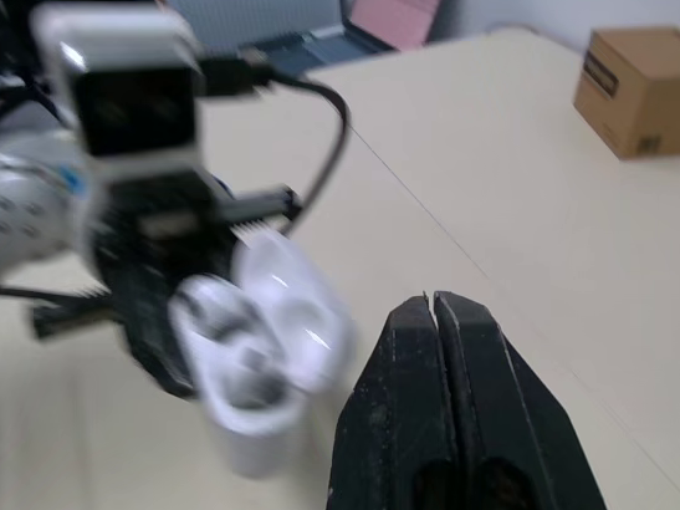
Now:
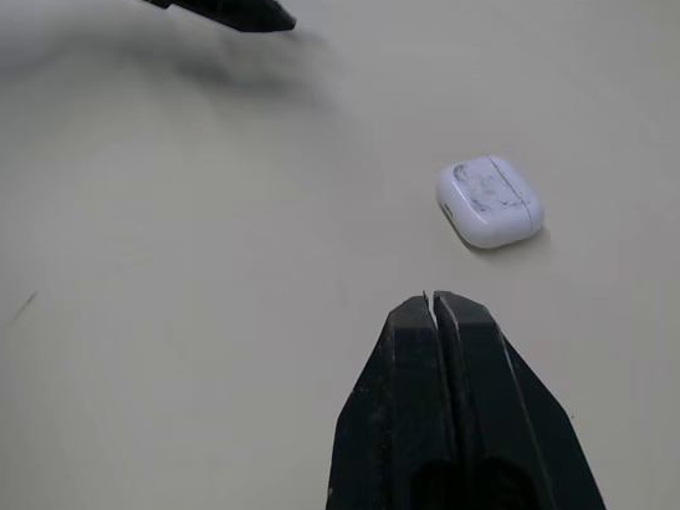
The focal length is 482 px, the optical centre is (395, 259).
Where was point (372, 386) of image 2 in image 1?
on the gripper
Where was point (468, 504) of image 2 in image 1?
on the gripper
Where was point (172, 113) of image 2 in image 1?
[164, 407]
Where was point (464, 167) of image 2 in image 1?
hidden
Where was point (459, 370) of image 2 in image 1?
on the gripper
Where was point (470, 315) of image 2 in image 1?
on the gripper
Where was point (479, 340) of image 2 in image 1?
on the gripper
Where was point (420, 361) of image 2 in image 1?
on the gripper
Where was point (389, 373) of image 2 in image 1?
on the gripper
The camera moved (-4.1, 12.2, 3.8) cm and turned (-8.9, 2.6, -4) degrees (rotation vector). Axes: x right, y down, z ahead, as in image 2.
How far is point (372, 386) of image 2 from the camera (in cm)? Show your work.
Match in image 1: it moves with the camera, so can't triangulate
Estimated depth ~ 7.1 cm
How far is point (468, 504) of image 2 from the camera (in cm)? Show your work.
Match in image 1: it moves with the camera, so can't triangulate
Estimated depth ~ 6.0 cm
